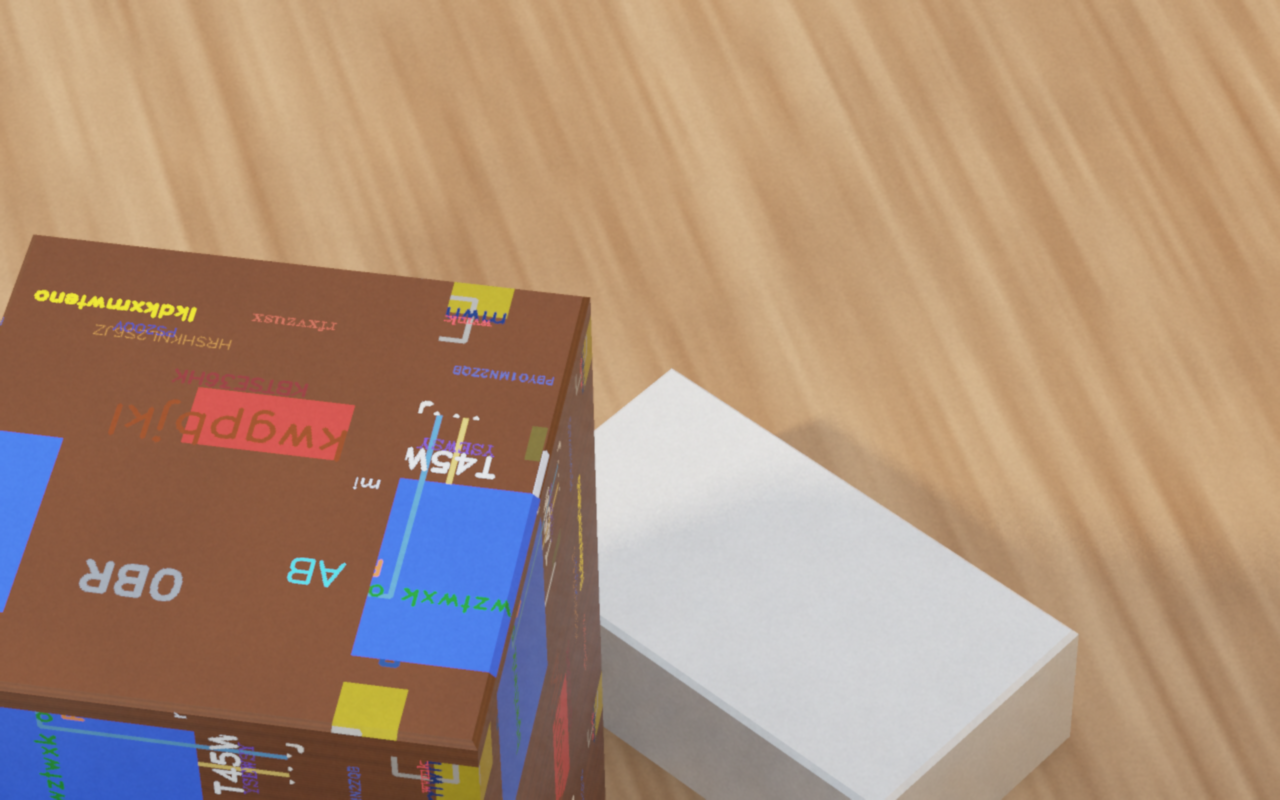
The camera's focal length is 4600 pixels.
Depth to the surface at <661, 448>, please. Round it. Answer: approximately 68 cm
Which one's nearer, the surface at <526, 553> or the surface at <658, 592>? Answer: the surface at <526, 553>
Depth estimate for the surface at <984, 578>, please. Round it. Answer: approximately 66 cm
